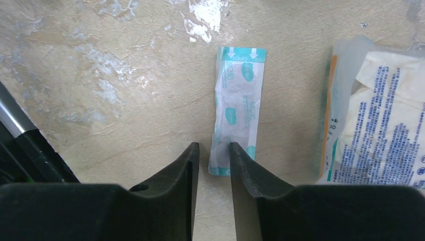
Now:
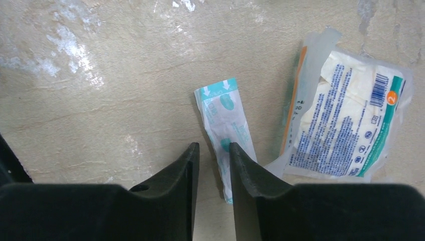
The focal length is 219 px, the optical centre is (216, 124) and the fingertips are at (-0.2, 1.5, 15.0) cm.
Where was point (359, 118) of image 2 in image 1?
[416, 125]
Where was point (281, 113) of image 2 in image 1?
[318, 127]
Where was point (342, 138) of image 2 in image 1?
[395, 148]
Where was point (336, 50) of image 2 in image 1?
[375, 51]
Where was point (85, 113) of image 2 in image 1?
[130, 150]
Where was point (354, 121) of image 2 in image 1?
[409, 129]
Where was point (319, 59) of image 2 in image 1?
[352, 67]
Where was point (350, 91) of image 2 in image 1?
[400, 94]
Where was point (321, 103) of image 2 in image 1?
[364, 113]
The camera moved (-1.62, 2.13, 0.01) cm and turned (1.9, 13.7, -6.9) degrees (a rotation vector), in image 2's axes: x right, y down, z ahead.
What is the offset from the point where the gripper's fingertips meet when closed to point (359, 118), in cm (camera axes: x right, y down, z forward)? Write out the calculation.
Same point in image 1: (416, 125)
Lens distortion: small
Corrected for the turn = (416, 125) rotated by (-1.9, -13.7, 6.9) degrees = (335, 149)
Disparity in y = 149 - 118 = 31 px
Pixels from centre = 149 - 124 = 25 px
Depth = (focal length * move down - pixels from centre * move ahead) / disparity = (219 * 2.13 - 25 * 0.01) / 31 = (466.47 - 0.25) / 31 = 466.22 / 31 = 15.0 cm
Right of the camera = (x - centre x) * depth / focal length = (359 - 216) * 15.0 / 219 = 9.8 cm
Down from the camera = (y - centre y) * depth / focal length = (118 - 124) * 15.0 / 219 = -0.4 cm
Offset = (right, down, depth) - fingertips = (9.8, -0.4, 15.0) - (-0.2, 1.5, 15.0) = (10.0, -1.9, 0.0) cm
Is that point where the fingertips would close? no
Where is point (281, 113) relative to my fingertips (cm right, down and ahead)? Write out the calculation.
Same point in image 1: (318, 127)
Lens distortion: small
Corrected for the turn = (318, 127) rotated by (-1.9, -13.7, 6.9) degrees = (258, 142)
Disparity in y = 142 - 113 = 29 px
Pixels from centre = 142 - 124 = 18 px
Depth = (focal length * move down - pixels from centre * move ahead) / disparity = (219 * 2.13 - 18 * 0.01) / 29 = (466.47 - 0.18) / 29 = 466.29 / 29 = 16.1 cm
Right of the camera = (x - centre x) * depth / focal length = (281 - 216) * 16.1 / 219 = 4.8 cm
Down from the camera = (y - centre y) * depth / focal length = (113 - 124) * 16.1 / 219 = -0.8 cm
Offset = (right, down, depth) - fingertips = (4.8, -0.8, 16.1) - (-0.2, 1.5, 15.0) = (5.0, -2.3, 1.1) cm
Is that point where the fingertips would close? no
